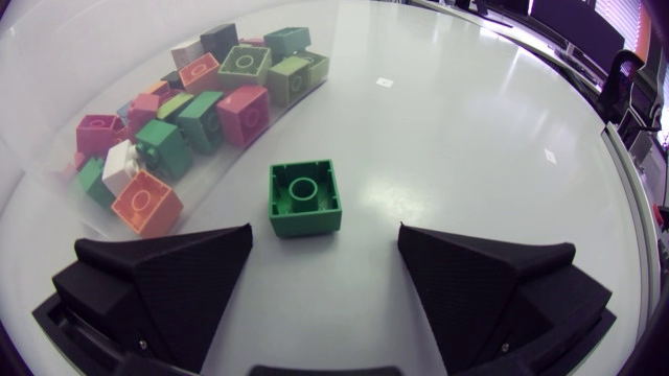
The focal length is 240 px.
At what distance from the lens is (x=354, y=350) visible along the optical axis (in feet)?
0.260

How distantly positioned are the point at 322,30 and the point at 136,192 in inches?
6.89

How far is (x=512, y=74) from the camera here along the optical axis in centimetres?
29.1

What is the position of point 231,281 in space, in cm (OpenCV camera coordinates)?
(-3.7, 4.4, 8.2)

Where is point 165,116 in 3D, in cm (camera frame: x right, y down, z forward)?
(-6.5, -2.2, 7.9)

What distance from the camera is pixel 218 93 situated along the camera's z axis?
0.106 metres

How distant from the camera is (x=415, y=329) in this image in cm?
8.4

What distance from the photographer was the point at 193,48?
0.239ft

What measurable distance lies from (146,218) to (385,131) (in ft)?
0.538

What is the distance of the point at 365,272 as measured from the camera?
10.4 centimetres

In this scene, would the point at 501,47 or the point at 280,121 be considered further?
the point at 501,47

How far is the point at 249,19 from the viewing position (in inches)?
3.69

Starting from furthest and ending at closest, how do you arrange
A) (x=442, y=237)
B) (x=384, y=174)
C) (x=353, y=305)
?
(x=384, y=174) → (x=353, y=305) → (x=442, y=237)

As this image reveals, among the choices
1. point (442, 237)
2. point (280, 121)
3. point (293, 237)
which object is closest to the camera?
point (442, 237)

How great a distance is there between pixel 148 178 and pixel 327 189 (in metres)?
0.089

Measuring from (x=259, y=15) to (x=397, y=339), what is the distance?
6.61 inches

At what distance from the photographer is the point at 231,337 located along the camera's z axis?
0.081m

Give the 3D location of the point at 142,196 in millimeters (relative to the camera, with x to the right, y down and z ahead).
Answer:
(-82, 12, 84)

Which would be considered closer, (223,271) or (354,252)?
(223,271)

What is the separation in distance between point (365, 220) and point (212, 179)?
9.2 cm

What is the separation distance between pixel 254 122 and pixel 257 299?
4.27 inches

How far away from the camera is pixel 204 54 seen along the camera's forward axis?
81 mm

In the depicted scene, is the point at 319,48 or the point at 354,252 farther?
the point at 319,48
